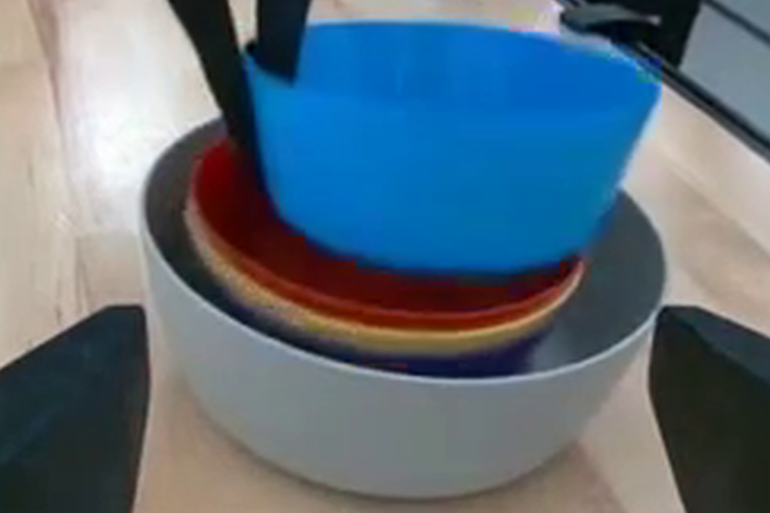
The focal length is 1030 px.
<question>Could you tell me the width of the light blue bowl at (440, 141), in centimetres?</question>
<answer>~9.6 centimetres.</answer>
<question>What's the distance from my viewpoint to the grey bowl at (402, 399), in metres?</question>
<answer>~0.253 metres.</answer>
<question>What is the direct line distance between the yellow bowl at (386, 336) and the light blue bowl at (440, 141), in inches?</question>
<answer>~2.1 inches.</answer>
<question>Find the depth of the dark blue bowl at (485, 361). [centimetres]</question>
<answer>~26.5 centimetres.</answer>
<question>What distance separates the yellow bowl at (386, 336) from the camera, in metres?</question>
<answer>~0.257 metres.</answer>
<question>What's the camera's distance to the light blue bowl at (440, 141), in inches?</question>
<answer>~9.4 inches.</answer>
